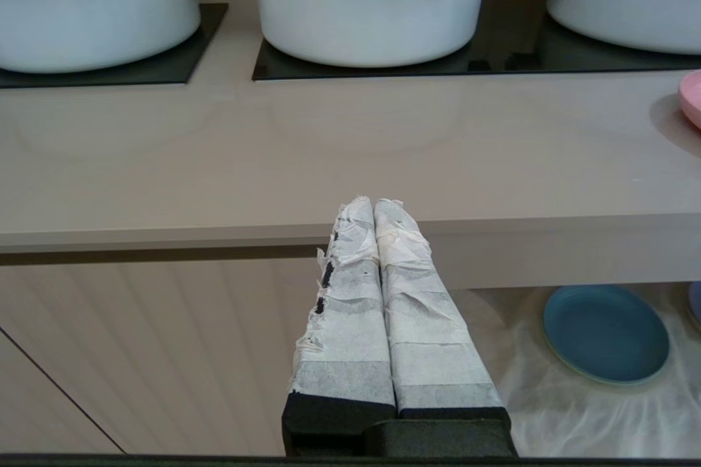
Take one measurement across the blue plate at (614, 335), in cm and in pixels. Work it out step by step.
Real span ≈ 19.4 cm
Edges: (545, 335), (667, 335)
Apparent span = 667 - 545 = 122 px
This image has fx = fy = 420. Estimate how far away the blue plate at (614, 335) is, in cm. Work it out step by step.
Depth = focal length * real span / apparent span = 420 * 19.4 / 122 = 66.8 cm
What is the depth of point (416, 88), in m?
0.511
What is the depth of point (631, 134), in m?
0.431
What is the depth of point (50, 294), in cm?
37.7
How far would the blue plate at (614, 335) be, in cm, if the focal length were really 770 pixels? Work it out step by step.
Depth = focal length * real span / apparent span = 770 * 19.4 / 122 = 122.4 cm
